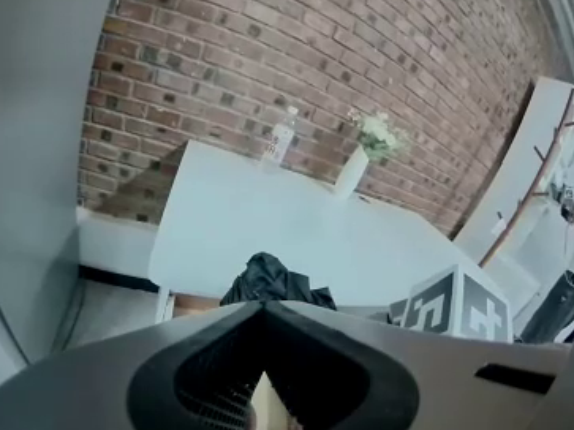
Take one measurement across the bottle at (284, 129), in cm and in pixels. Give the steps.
Actual size ≈ 19.3 cm
Endpoints: (268, 165), (294, 108)
Apparent size = √((294 - 268)² + (165 - 108)²) = 63 px
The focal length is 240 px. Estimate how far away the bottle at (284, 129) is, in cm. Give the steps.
Distance from the camera = focal length · actual size / apparent size = 240 · 19.3 / 63 = 73.5 cm
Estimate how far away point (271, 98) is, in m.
0.773
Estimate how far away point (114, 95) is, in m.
0.664
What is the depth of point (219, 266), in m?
0.325
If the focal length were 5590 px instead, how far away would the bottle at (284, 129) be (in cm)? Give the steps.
Distance from the camera = focal length · actual size / apparent size = 5590 · 19.3 / 63 = 1712.5 cm
